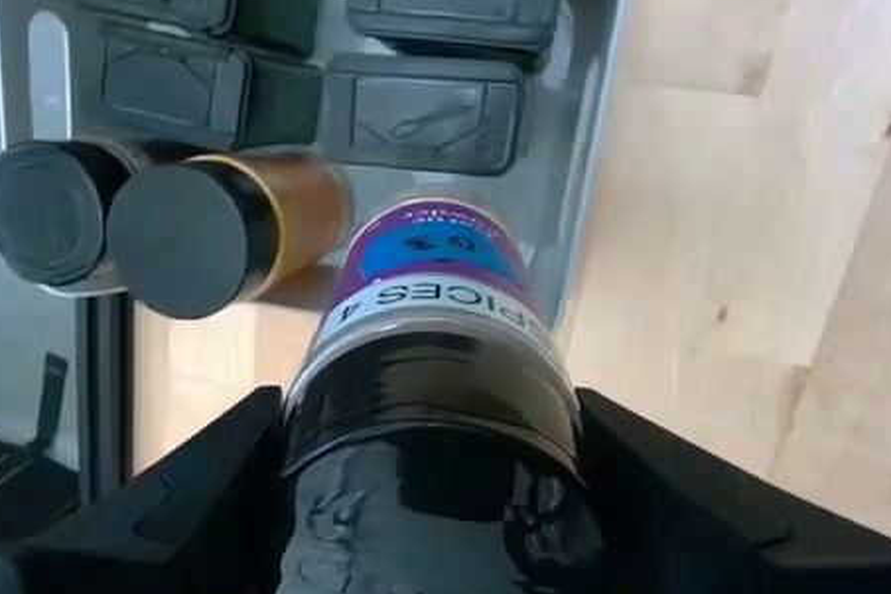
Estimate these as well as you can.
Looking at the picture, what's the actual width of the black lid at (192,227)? Width-wise, the black lid at (192,227) comes in at 46 millimetres.
